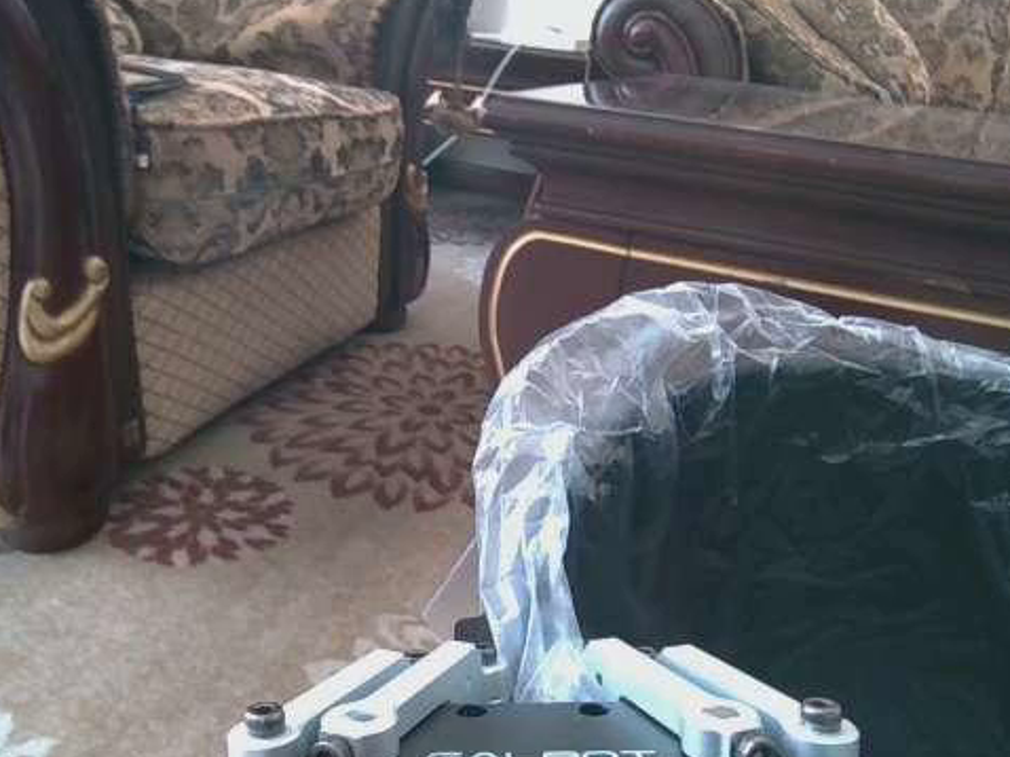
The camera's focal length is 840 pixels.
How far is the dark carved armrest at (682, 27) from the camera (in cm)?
170.9
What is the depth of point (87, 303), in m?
0.837
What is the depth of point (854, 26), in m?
1.712
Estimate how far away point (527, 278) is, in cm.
72.6
